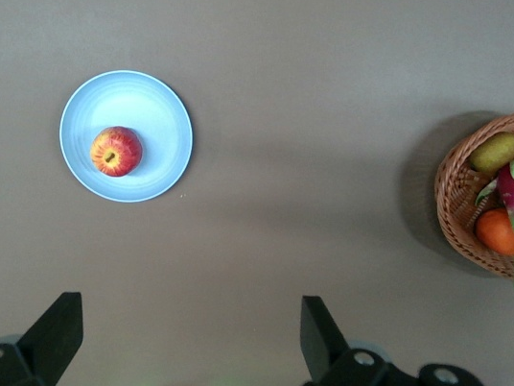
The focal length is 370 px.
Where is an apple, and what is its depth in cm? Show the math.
Position in the image: (115, 153)
Opposite edges: (90, 151), (141, 151)
Span in the image = 141 - 90 = 51 px
Actual span: about 7.1 cm
Distance from the camera = focal length * actual span / span in the image = 370 * 7.1 / 51 = 51.5 cm
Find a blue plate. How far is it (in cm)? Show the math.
Position in the image: (132, 100)
Opposite edges: (59, 136), (192, 136)
Span in the image = 192 - 59 = 133 px
Actual span: about 20.1 cm
Distance from the camera = focal length * actual span / span in the image = 370 * 20.1 / 133 = 55.9 cm
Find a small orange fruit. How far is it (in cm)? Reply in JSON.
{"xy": [495, 233], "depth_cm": 56.9}
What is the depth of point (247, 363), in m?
0.675
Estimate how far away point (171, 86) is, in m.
0.570
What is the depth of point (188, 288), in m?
0.641
